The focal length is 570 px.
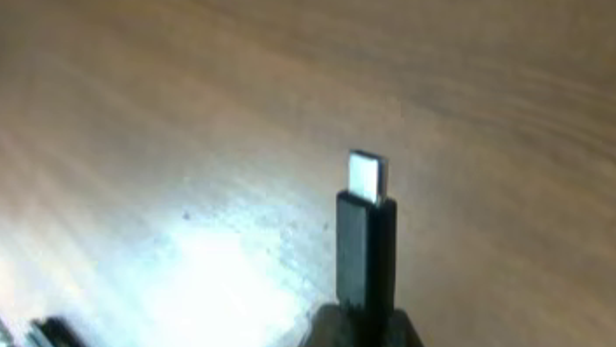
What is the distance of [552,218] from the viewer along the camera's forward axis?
27.7 centimetres

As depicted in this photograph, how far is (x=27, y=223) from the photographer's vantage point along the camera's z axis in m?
0.618

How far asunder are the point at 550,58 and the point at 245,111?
0.222 m

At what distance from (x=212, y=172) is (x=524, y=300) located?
248 millimetres

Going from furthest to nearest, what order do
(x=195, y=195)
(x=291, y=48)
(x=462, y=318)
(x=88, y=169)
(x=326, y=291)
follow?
(x=88, y=169), (x=195, y=195), (x=291, y=48), (x=326, y=291), (x=462, y=318)

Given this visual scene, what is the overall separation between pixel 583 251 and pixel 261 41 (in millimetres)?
261

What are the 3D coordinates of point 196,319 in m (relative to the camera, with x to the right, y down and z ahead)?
(-0.081, 0.108, 0.444)

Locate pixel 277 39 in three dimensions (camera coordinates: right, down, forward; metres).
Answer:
(-0.021, -0.096, 0.405)

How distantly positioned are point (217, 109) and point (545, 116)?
0.250 m

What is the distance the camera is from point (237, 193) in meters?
0.423

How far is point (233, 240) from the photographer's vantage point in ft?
1.388

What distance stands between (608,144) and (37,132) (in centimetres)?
55.3

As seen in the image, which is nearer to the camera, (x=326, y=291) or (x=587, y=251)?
(x=587, y=251)

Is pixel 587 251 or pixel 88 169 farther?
pixel 88 169

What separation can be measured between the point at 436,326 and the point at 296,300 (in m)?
0.102

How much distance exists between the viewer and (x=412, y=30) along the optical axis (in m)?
0.334

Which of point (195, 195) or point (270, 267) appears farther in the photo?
point (195, 195)

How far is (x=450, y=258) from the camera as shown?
312 mm

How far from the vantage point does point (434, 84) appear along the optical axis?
12.71 inches

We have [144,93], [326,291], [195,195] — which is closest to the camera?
[326,291]

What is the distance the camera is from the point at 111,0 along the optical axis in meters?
0.545

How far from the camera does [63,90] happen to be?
0.587 metres

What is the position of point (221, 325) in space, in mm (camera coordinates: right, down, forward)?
(-60, 108, 427)
